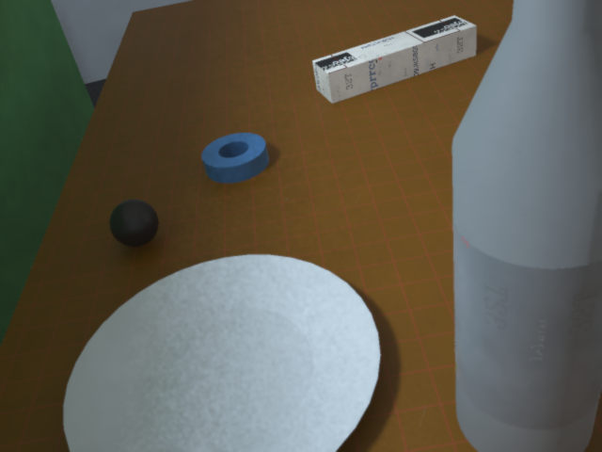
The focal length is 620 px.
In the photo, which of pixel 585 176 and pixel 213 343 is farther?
pixel 213 343

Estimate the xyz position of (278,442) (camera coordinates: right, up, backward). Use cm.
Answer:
(-1.3, -12.8, -36.6)

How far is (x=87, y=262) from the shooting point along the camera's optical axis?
553mm

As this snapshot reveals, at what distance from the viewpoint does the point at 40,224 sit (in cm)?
91.7

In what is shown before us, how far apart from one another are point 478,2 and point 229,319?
2.194 feet

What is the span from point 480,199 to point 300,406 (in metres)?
0.203

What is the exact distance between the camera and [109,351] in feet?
1.449

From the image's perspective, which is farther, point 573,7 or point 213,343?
point 213,343

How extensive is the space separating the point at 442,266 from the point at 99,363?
0.861ft

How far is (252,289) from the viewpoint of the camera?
0.475 metres

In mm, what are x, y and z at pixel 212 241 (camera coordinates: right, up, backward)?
(-79, -14, -547)

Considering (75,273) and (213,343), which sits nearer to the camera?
(213,343)

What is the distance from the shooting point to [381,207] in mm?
546

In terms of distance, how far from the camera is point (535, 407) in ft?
0.987

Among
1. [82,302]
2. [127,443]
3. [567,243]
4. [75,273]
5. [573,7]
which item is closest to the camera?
[573,7]

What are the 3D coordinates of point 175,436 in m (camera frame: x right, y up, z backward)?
(-0.079, -0.132, -0.387)

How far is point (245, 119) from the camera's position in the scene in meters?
0.725

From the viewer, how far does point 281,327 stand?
1.463 feet

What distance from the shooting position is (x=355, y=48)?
0.739 m

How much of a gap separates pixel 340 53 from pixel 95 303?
415mm

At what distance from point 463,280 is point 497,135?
8.0cm

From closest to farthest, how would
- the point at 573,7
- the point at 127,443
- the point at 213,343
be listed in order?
the point at 573,7, the point at 127,443, the point at 213,343

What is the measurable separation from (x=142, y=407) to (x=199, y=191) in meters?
0.258
